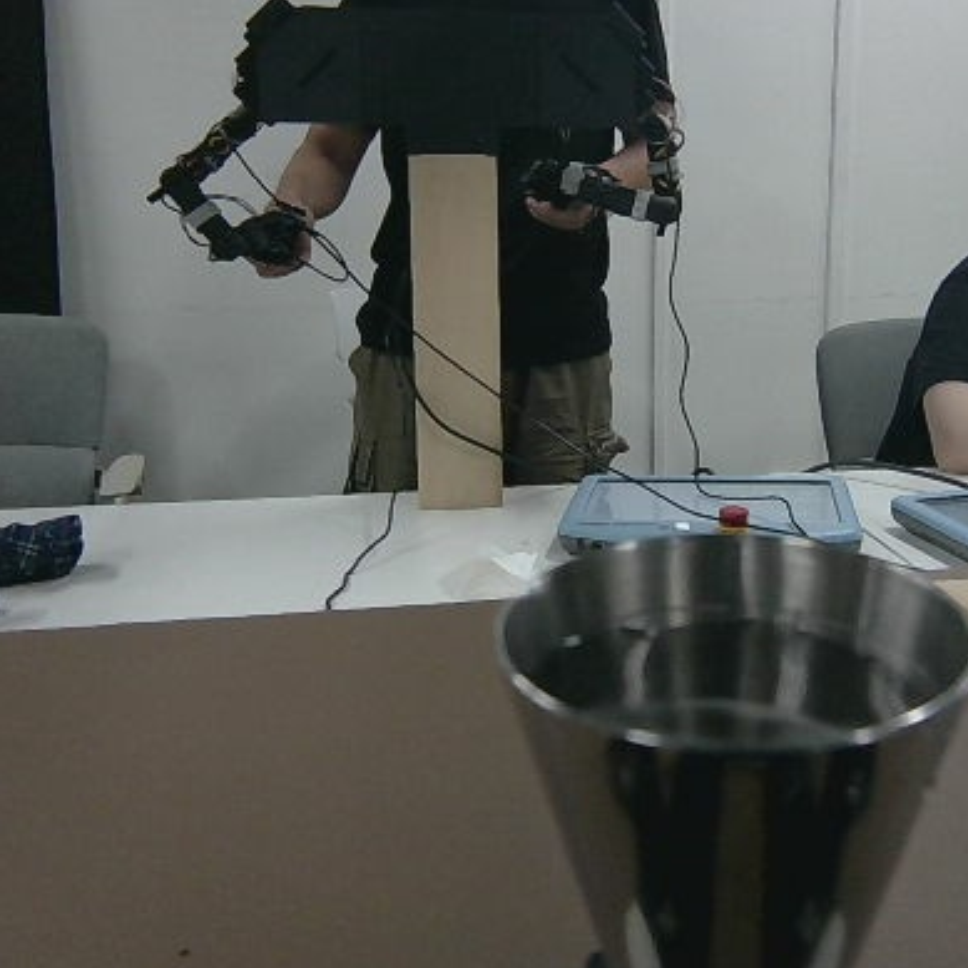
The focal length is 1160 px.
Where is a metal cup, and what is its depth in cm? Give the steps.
Position in the image: (747, 824)
Endpoints: (538, 763), (934, 763)
Span in pixels = 934 - 538 = 396 px
True span ~ 7.5 cm
Depth = focal length * true span / span in pixels = 1160 * 7.5 / 396 = 22.0 cm
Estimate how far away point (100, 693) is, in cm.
57.7
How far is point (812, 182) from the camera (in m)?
2.689
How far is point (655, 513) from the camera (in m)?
1.177
